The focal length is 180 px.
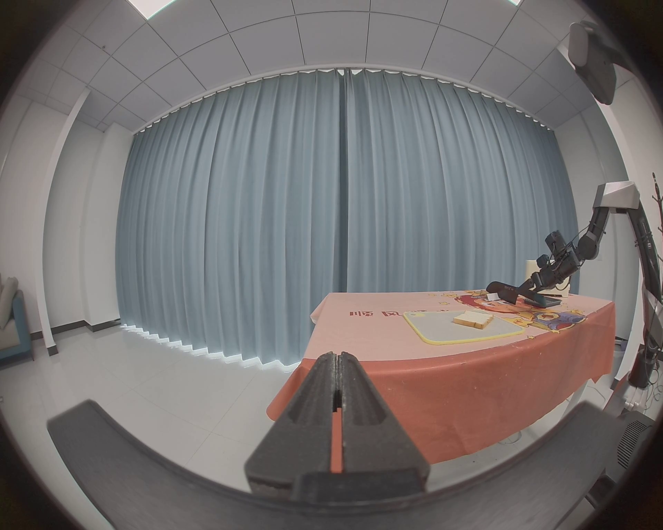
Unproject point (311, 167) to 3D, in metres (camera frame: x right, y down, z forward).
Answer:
(-0.147, -0.735, 1.277)

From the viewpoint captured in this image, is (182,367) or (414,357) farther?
(182,367)

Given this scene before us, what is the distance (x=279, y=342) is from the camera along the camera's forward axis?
1374mm

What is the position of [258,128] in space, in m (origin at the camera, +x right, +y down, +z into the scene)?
(-0.659, -1.233, 1.329)

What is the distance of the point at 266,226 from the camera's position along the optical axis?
53.40 inches

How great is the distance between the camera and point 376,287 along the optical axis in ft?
4.208

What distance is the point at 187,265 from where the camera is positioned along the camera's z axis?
1.396 meters

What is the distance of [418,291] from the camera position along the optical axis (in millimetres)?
1275

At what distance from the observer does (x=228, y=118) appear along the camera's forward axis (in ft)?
4.423

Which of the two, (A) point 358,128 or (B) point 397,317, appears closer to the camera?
(B) point 397,317

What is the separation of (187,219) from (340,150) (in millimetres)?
1507

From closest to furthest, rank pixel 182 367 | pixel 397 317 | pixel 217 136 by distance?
pixel 397 317, pixel 182 367, pixel 217 136

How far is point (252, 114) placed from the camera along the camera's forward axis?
1314 millimetres

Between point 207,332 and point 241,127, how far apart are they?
1.962 metres

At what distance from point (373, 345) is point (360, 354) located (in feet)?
0.137

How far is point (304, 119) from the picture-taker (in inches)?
51.38

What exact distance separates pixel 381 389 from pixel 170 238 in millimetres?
2099

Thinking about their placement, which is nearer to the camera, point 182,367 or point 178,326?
point 182,367

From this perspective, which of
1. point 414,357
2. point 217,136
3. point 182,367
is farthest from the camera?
point 217,136

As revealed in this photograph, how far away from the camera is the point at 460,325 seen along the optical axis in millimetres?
343

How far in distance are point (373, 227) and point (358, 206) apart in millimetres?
193

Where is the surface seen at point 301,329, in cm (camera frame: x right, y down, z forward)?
(-23.3, 51.7, 134.6)

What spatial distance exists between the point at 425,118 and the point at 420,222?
1.036 metres
